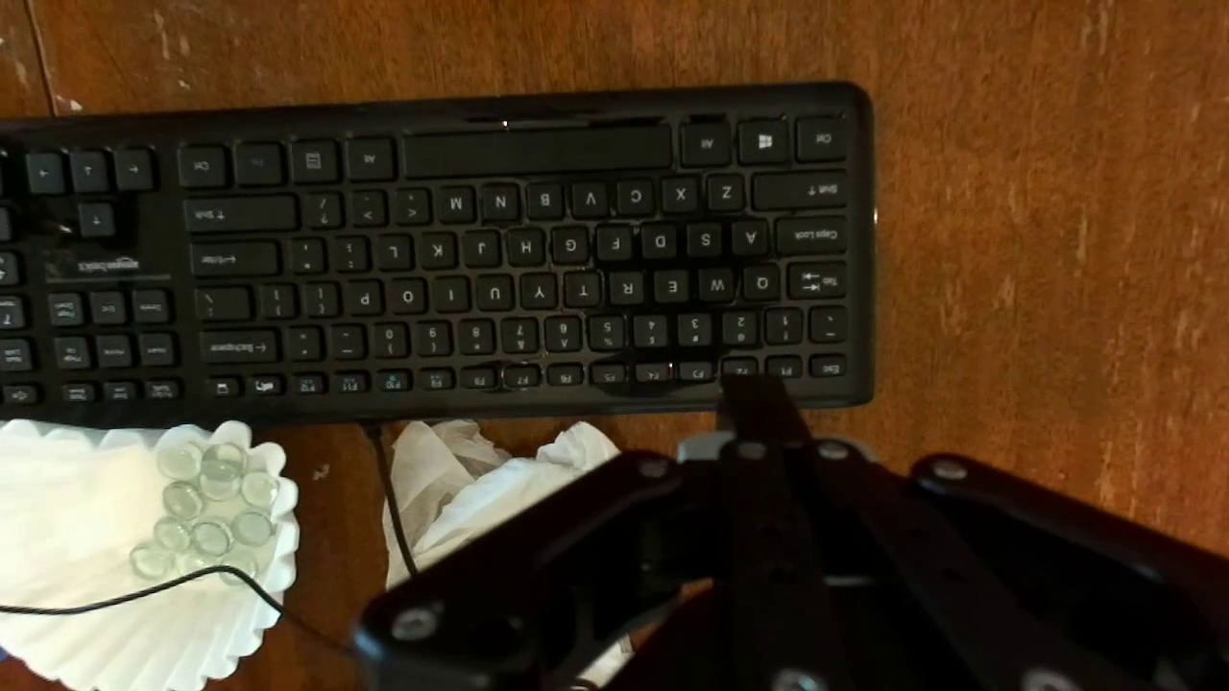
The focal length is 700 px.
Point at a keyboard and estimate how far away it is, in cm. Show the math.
Position in the image: (565, 252)
Edge pixels: (430, 101), (441, 416)
Span in the image = √((441 - 430)² + (416 - 101)²) = 315 px
Physical span ≈ 13.5 cm
Distance = focal length × physical span / span in the image = 700 × 13.5 / 315 = 30.0 cm
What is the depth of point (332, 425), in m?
0.336
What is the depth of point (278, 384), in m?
0.307
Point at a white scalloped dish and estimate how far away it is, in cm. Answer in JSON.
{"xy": [168, 641], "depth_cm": 31.2}
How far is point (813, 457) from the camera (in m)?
0.126
